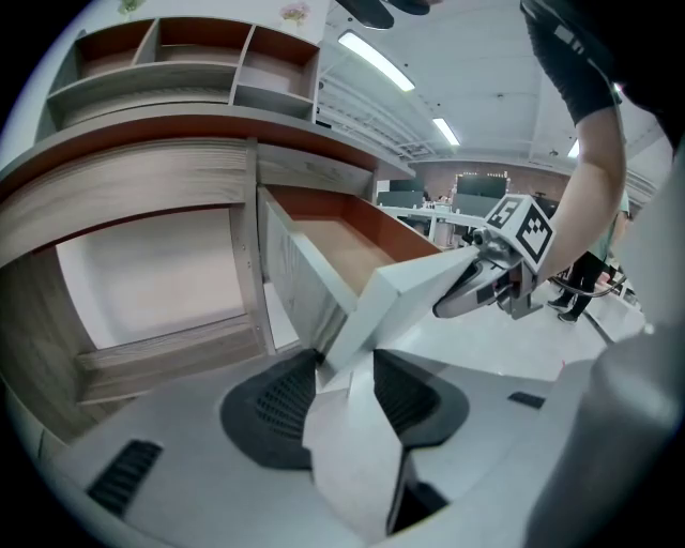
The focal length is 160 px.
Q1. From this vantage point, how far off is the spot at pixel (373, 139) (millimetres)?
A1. 4311

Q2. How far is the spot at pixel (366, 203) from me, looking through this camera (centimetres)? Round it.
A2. 25

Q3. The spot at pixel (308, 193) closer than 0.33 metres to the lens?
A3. Yes

